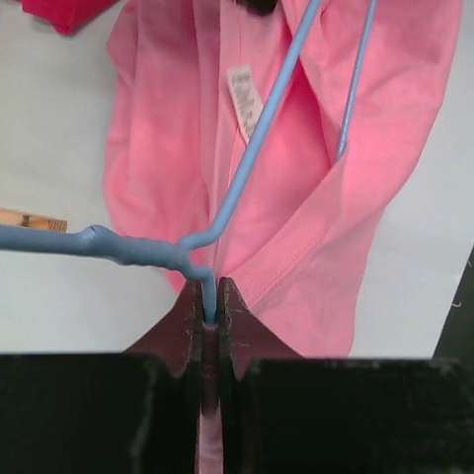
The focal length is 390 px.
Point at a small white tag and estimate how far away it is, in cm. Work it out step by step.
Pixel: (247, 101)
Opposite edges: (234, 106), (260, 100)
Apparent size = √((260 − 234)² + (106 − 100)²) = 27 px
Physical size ≈ 1.9 cm
Depth = focal length × physical size / apparent size = 390 × 1.9 / 27 = 27.4 cm
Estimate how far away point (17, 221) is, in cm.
35.9
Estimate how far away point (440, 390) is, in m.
0.032
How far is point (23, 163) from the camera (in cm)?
38.7
